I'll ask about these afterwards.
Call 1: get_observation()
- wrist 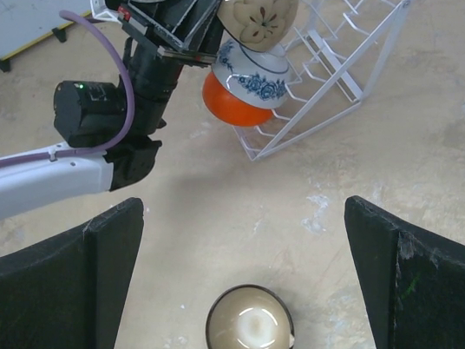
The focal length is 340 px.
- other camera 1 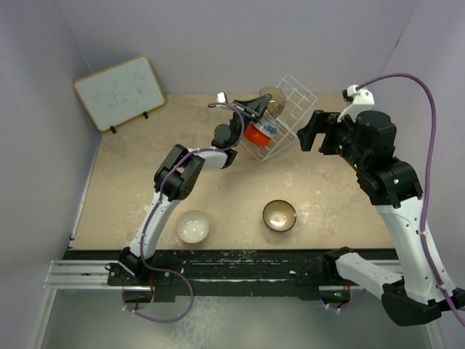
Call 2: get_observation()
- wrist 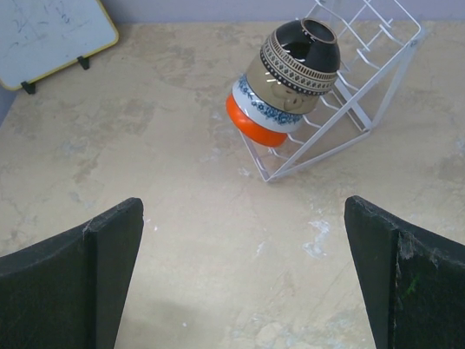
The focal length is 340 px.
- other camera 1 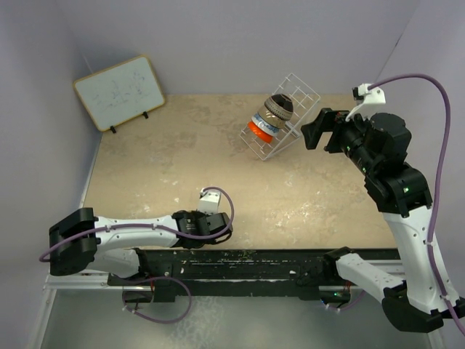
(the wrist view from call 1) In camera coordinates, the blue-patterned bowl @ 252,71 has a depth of 41.5cm.
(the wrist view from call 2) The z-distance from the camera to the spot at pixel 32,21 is 74.2cm.
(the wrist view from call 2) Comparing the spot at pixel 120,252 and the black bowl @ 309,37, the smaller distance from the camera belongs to the spot at pixel 120,252.
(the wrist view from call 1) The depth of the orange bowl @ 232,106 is 44.7cm.
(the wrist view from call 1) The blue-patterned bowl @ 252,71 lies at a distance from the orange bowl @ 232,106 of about 5.5cm.
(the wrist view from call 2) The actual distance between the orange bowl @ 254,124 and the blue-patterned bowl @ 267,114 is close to 2.6cm.
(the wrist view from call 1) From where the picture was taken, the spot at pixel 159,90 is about 39.0cm away.
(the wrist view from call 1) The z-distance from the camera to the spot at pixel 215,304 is 44.3cm.
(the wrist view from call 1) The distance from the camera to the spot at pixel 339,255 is 47.1cm.
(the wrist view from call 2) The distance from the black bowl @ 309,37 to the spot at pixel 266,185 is 25.1cm.
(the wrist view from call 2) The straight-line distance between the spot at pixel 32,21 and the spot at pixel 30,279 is 84.8cm.
